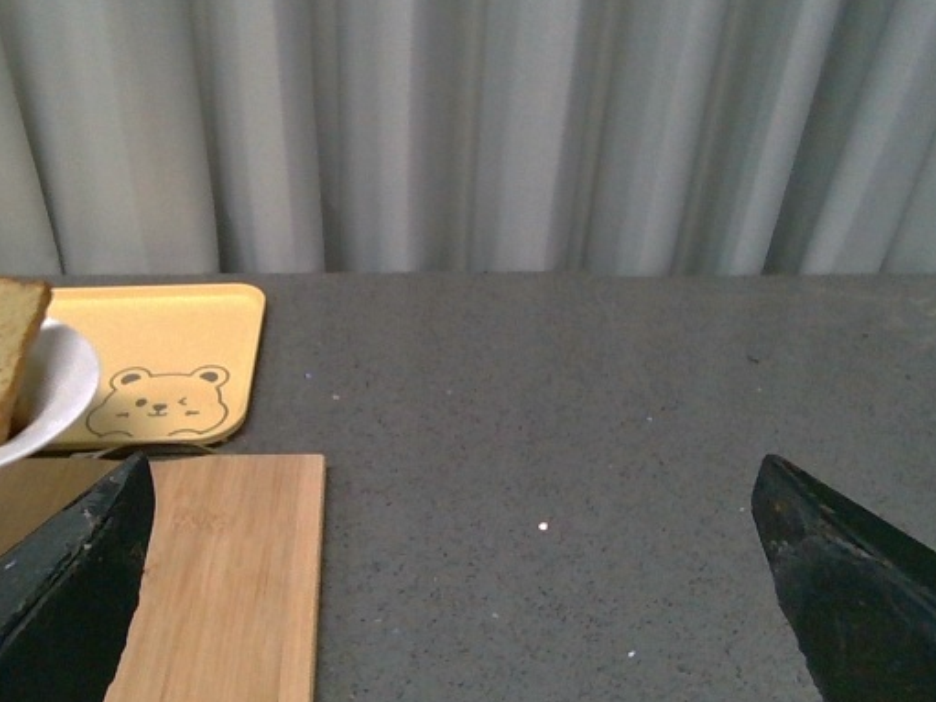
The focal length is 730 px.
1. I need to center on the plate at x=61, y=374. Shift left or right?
left
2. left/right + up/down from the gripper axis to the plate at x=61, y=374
It's 0.197 metres to the left and 0.179 metres down in the gripper's frame.
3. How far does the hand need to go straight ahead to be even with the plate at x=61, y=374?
0.277 metres in the pointing direction.
